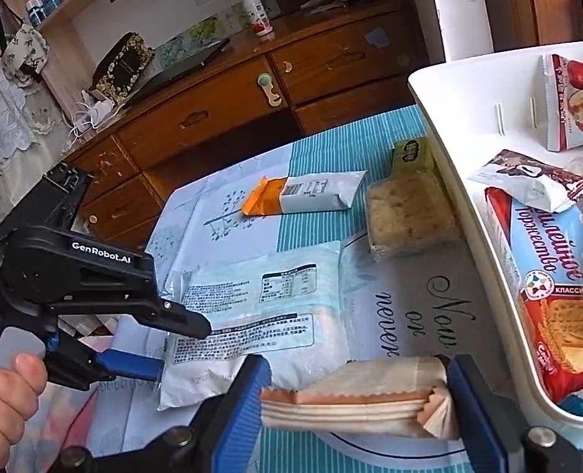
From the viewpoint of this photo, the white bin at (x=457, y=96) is 31cm away.
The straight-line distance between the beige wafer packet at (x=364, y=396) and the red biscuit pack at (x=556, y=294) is 12cm.
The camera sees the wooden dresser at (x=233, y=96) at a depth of 89cm.
